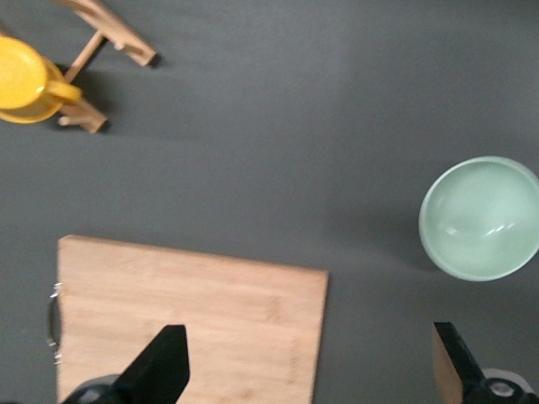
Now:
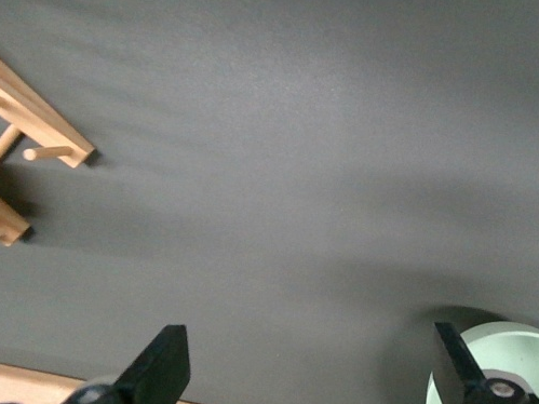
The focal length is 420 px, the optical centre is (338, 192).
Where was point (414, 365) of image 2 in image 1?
[410, 211]
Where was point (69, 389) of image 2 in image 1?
[142, 250]
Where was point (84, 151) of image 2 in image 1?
[150, 53]
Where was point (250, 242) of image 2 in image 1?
[279, 120]
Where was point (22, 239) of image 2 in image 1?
[102, 130]
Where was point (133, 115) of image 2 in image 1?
[186, 24]
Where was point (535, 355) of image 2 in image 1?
[500, 189]
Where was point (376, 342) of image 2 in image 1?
[380, 195]
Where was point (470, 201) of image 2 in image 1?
[445, 75]
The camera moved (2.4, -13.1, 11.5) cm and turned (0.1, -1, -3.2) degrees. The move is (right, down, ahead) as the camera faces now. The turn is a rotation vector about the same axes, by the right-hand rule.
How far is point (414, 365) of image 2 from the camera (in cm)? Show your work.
Match in image 1: (410, 211)
Lens distortion: small
With the camera's turn undone = (410, 211) rotated by (-0.1, 1, 3.2) degrees = (416, 216)
Parallax in y = 216 - 365 = -149 px
Pixels from centre = 216 - 192 = 24 px
Depth = (focal length · move down - pixels from centre · move ahead) / parallax = (420 · (-13.1) - 24 · 11.5) / (-149) = (-5502 - 276) / (-149) = -5778 / (-149) = 38.8 cm
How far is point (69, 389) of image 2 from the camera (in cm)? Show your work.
Match in image 1: (142, 250)
Lens distortion: small
With the camera's turn undone = (142, 250) rotated by (-0.1, 1, 3.2) degrees = (148, 240)
Parallax in y = 240 - 389 = -149 px
Pixels from centre = 240 - 192 = 48 px
Depth = (focal length · move down - pixels from centre · move ahead) / parallax = (420 · (-13.1) - 48 · 11.5) / (-149) = (-5502 - 552) / (-149) = -6054 / (-149) = 40.6 cm
